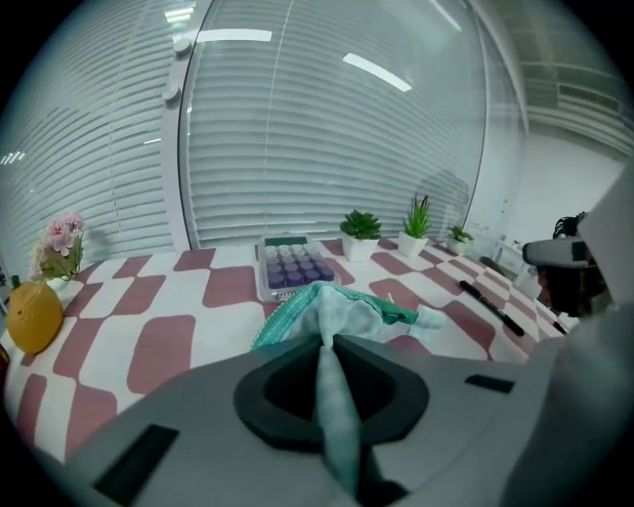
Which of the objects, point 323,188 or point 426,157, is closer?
point 323,188

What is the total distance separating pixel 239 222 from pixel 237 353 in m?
0.25

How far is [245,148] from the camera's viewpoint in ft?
0.77

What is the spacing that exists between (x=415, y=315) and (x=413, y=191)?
435mm

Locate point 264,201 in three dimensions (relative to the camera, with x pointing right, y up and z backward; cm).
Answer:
(-10.4, 10.4, -29.2)

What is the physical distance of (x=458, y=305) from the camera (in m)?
0.18

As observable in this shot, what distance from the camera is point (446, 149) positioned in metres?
0.38

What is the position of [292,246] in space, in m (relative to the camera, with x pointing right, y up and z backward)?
(-0.038, 0.011, -0.240)

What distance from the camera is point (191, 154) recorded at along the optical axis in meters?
0.20

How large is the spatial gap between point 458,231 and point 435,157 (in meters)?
0.26

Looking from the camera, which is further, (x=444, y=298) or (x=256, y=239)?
(x=256, y=239)

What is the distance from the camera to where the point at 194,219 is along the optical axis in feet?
0.82

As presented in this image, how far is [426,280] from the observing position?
9.30 inches

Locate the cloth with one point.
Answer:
(345,311)

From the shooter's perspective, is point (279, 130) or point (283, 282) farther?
point (279, 130)

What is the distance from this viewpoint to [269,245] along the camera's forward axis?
0.24 m

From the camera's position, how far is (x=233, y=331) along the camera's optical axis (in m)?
0.12

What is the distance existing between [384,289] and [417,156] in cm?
42.6
